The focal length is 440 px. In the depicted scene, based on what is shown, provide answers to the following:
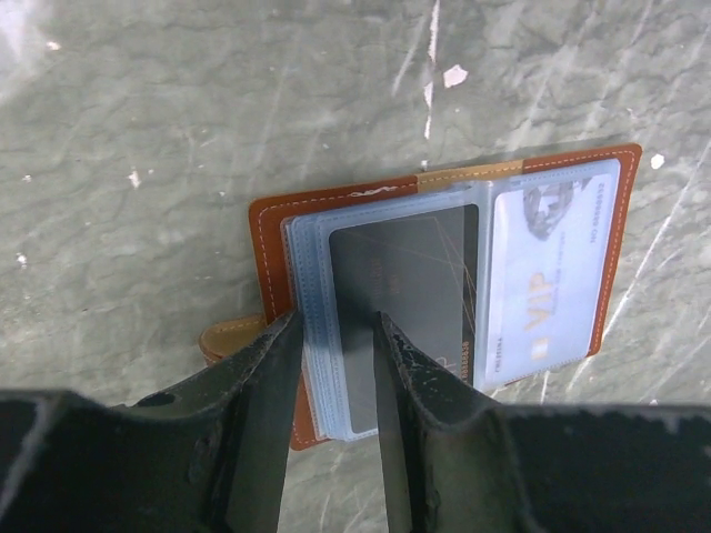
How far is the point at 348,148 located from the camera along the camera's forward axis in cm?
14.1

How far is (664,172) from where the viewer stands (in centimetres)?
19.5

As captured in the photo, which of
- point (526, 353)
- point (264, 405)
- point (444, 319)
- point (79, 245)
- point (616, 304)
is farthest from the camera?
point (616, 304)

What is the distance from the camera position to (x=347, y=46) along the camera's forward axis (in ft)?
0.42

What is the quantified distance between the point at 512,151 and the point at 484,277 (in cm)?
4.8

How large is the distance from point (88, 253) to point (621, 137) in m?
0.20

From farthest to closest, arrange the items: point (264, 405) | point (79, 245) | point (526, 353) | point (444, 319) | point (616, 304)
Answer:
point (616, 304) > point (526, 353) > point (444, 319) > point (79, 245) > point (264, 405)

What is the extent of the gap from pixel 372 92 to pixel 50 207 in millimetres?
99

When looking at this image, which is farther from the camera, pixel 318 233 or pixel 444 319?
pixel 444 319

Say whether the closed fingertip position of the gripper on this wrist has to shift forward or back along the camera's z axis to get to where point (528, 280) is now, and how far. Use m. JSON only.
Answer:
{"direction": "forward", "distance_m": 0.026}

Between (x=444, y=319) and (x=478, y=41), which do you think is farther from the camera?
(x=444, y=319)

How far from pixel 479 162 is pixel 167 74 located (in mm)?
107

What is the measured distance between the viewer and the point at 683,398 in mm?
277

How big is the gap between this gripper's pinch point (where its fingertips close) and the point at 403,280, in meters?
0.02

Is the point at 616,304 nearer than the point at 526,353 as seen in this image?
No

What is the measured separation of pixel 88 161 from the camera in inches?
4.62

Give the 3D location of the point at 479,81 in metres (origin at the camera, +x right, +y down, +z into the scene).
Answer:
(0.043, -0.064, 0.148)

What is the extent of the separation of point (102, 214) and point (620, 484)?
0.436 feet

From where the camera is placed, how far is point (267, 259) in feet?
0.47

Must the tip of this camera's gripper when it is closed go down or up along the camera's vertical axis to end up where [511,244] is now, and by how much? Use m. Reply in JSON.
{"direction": "up", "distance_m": 0.028}

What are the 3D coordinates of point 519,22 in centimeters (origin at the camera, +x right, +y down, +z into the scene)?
(5.5, -8.3, 14.5)

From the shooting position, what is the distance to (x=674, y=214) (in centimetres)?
20.8

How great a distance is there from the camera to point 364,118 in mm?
139

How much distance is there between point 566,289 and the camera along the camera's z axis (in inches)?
7.31

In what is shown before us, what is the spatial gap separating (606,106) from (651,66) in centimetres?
2.5

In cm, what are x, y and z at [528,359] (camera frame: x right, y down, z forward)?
(7.8, 4.0, 19.5)

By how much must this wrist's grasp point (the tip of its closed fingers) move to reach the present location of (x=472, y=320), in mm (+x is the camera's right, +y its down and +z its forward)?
(45, 1, 21)
